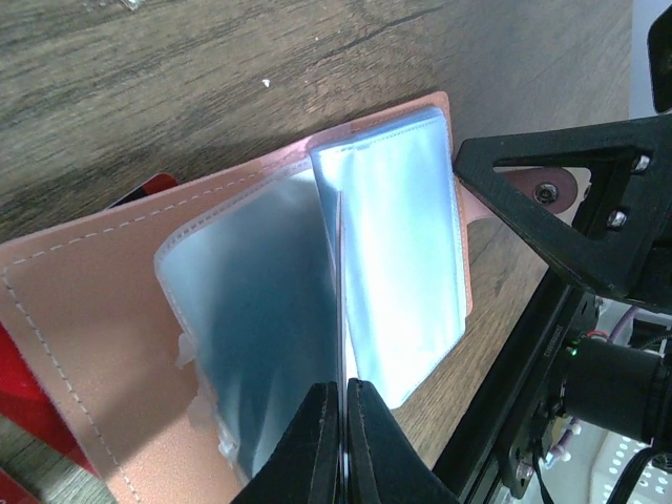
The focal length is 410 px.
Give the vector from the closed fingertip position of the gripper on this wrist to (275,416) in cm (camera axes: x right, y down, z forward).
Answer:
(-1.9, 1.1, 2.2)

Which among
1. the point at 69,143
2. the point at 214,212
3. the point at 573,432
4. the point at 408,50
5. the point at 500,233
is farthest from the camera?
the point at 573,432

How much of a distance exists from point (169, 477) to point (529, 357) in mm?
258

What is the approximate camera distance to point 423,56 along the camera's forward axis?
0.509ft

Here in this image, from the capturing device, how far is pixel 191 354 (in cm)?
10.0

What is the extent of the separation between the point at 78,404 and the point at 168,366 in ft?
0.06

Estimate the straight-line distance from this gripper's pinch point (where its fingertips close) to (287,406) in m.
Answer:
0.03

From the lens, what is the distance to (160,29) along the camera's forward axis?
0.09 m

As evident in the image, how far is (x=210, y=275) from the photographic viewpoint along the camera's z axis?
0.10 metres

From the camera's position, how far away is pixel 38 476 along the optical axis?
83 mm

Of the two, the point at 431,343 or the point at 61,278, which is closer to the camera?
the point at 61,278

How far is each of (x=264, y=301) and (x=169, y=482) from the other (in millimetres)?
50

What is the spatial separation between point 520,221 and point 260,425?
0.12m

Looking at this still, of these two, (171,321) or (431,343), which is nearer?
(171,321)

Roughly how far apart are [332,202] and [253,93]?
0.118 ft

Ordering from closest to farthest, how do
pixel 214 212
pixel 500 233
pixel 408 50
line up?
pixel 214 212 → pixel 408 50 → pixel 500 233

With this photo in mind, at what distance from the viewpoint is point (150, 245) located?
9.0cm

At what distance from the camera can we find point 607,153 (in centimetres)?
15.3

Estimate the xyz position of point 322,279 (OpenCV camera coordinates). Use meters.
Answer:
(-0.005, 0.007, 0.125)

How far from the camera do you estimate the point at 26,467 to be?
0.266 feet

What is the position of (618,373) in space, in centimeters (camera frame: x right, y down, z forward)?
(19.3, 8.2, 28.2)

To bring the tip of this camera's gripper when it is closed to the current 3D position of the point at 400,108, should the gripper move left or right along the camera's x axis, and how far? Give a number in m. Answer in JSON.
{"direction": "right", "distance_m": 0.021}

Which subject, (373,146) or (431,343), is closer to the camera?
(373,146)

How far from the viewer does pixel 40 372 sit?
3.14 inches

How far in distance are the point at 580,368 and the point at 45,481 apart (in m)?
0.32

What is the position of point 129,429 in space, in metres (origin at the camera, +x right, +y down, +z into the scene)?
(-0.048, 0.040, 0.093)

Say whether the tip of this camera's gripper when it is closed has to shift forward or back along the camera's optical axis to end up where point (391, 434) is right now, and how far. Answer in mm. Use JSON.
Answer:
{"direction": "back", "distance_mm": 29}
